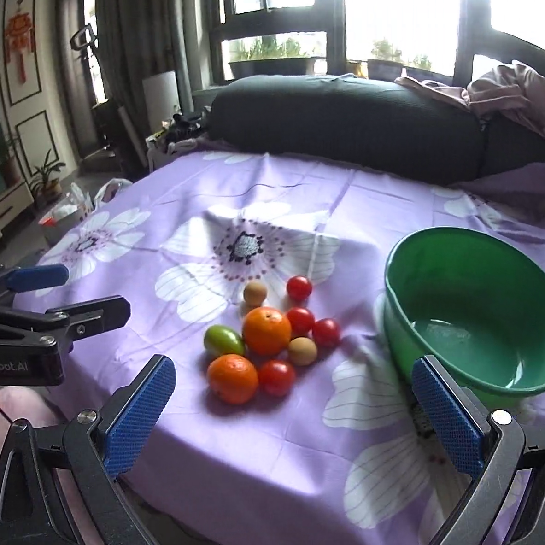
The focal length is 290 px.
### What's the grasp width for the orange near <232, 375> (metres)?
0.042 metres

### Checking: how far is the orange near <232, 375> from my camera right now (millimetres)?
207 millimetres

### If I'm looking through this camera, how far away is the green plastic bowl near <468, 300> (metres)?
0.294 metres

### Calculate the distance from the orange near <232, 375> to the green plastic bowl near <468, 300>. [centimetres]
27.5 centimetres

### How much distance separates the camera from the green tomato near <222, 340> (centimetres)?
24.2 centimetres

